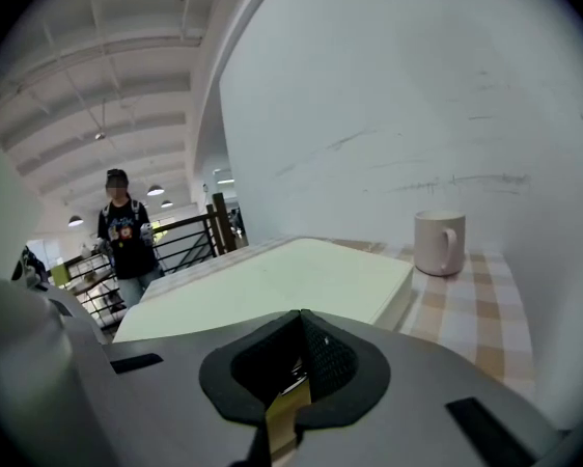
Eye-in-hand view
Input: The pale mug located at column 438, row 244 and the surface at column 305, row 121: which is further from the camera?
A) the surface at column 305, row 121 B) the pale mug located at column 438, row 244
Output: A
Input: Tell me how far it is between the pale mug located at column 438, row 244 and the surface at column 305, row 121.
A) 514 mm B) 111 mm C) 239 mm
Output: A
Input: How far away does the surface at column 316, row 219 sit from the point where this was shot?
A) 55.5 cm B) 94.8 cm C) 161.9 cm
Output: A
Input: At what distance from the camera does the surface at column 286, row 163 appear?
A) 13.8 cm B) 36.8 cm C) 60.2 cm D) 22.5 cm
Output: C
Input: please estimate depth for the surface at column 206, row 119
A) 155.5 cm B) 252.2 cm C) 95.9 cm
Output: A
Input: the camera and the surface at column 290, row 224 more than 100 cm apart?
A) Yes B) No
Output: B
